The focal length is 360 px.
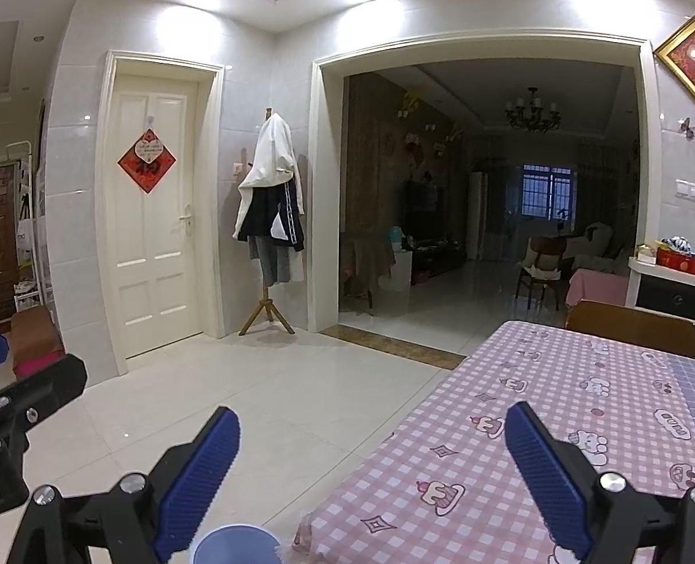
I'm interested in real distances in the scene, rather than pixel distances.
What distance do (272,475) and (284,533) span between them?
30.8 cm

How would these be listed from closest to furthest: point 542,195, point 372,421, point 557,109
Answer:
point 372,421, point 557,109, point 542,195

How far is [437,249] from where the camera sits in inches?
190.15

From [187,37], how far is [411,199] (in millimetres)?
3232

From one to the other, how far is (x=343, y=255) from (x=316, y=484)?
2147 millimetres

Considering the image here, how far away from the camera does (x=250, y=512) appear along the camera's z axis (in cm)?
103.4

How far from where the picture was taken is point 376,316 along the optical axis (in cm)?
326.7

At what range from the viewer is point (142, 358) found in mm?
2225

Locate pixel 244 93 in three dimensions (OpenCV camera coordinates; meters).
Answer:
(-0.825, -1.497, 2.468)

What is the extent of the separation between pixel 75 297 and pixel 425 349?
2434 mm

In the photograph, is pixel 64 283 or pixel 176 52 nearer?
pixel 64 283

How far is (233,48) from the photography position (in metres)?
2.262

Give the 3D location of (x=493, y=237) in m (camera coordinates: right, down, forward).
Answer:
(2.433, -0.786, 5.640)

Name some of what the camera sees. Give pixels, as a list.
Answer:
- pink checked cloth [512, 473]

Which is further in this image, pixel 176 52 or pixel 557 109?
pixel 557 109

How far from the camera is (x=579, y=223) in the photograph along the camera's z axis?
461.2cm

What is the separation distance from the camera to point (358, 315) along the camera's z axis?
3.260m

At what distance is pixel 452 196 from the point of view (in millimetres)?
5358
